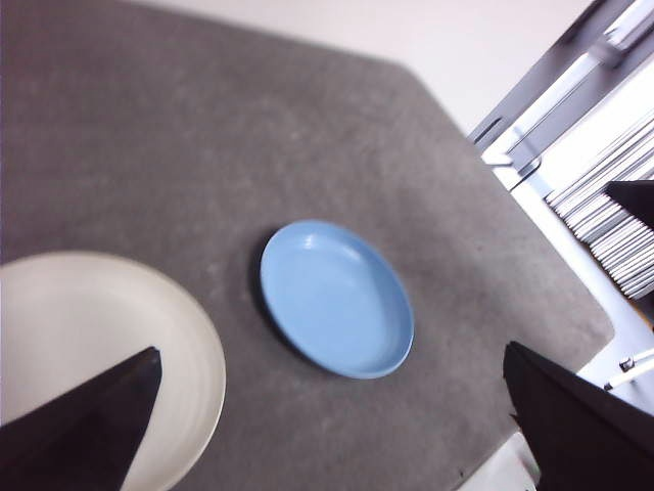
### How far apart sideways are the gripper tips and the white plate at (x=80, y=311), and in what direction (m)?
left 0.207 m

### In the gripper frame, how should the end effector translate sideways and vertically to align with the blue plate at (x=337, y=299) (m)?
right 0.002 m, down 0.174 m

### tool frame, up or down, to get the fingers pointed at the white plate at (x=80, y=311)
down

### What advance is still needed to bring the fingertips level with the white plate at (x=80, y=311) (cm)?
23.0 cm

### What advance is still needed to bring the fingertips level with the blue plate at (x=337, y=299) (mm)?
376 mm

